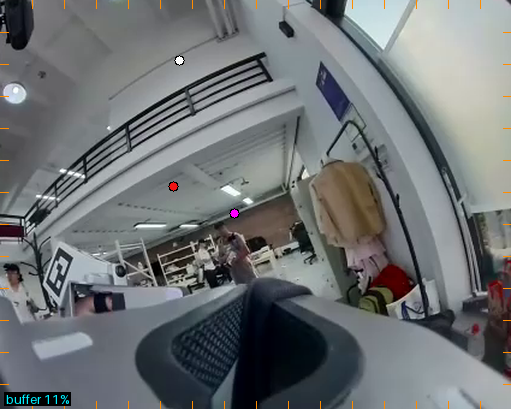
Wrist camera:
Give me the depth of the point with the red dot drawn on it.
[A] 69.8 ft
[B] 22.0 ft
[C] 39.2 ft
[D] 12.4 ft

[D] 12.4 ft

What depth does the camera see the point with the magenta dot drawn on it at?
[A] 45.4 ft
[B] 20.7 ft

[B] 20.7 ft

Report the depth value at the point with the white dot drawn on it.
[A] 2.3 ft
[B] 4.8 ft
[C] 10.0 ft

[C] 10.0 ft

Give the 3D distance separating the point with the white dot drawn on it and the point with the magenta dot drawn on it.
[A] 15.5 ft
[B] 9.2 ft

[A] 15.5 ft

